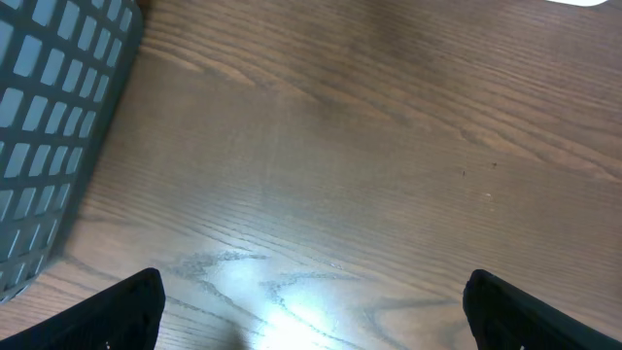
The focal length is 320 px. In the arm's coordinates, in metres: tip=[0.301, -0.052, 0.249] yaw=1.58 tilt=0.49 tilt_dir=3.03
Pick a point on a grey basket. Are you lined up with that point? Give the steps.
Grey basket: pixel (70, 39)
Where the gripper would land: (298, 211)
Error right in the picture ≈ -0.177 m
Error up in the picture ≈ 0.140 m
Picture right, in the arm's axes = (cos(yaw), sin(yaw)) = (cos(1.58), sin(1.58)) = (-0.009, 1.000)
Picture up, in the arm's axes = (-sin(yaw), cos(yaw)) = (-1.000, -0.009)
Move = error right * picture right + error up * picture up = -0.177 * (-0.009, 1.000) + 0.140 * (-1.000, -0.009) = (-0.138, -0.178) m
Goal = tip + move = (0.301, -0.052) + (-0.138, -0.178) = (0.163, -0.230) m
Distance to move = sqrt((-0.138)^2 + (-0.178)^2) = 0.225 m
Lined up (within 0.02 m)? 0.225 >= 0.02, so no
